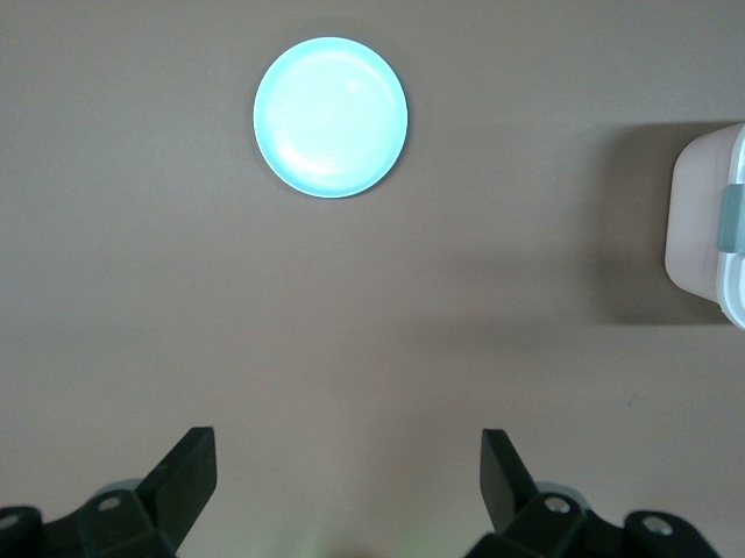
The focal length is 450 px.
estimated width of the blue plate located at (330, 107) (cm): 18.5
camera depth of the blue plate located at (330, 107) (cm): 55.1
